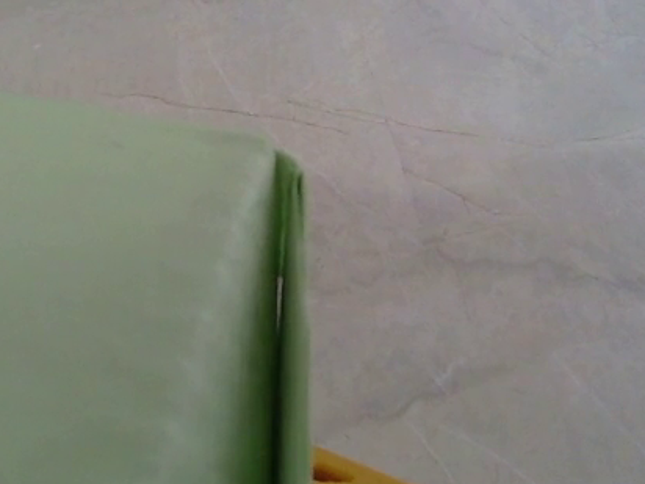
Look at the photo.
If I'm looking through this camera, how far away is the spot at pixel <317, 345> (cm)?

14.4

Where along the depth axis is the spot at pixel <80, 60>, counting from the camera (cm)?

18.5

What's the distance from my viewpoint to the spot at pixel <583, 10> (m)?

0.206

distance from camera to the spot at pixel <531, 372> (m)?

0.145

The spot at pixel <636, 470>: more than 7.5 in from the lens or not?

No

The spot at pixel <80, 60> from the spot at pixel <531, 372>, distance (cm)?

15.5

